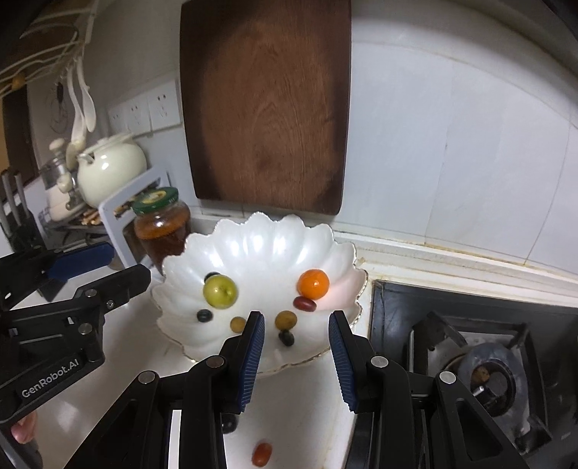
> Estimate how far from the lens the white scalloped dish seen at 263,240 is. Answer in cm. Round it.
41 cm.
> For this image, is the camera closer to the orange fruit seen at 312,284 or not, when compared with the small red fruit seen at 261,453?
No.
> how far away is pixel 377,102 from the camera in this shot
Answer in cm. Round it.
I'd say 27 cm.
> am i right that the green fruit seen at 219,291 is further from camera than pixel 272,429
Yes.
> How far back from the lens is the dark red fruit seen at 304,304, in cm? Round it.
Maybe 30 cm.
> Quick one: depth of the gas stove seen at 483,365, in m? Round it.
Somewhere near 0.17 m.
